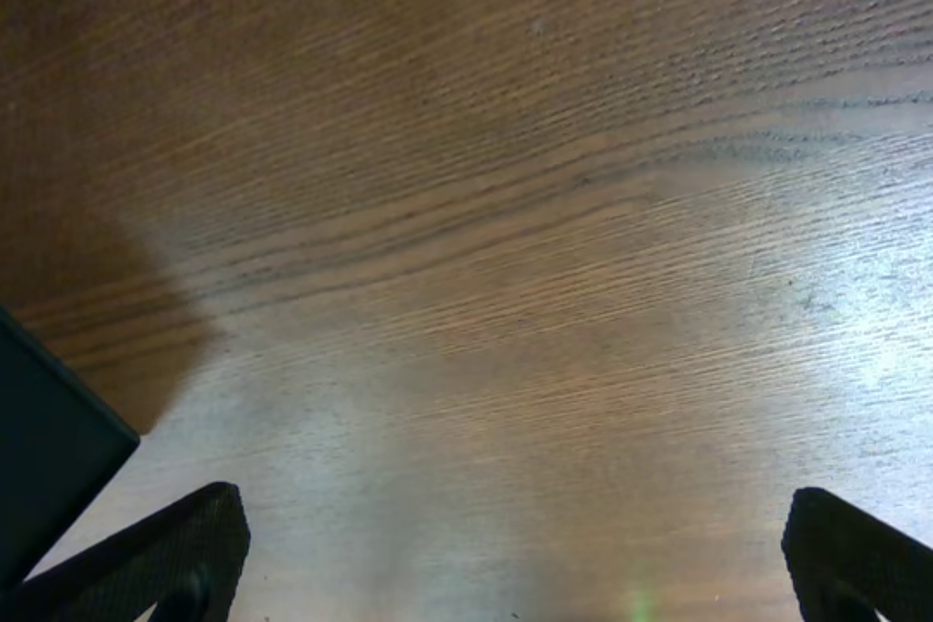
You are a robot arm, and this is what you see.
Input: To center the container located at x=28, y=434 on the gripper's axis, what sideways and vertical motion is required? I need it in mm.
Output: left: 213 / down: 79
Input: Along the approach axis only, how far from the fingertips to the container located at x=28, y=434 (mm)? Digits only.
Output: 124
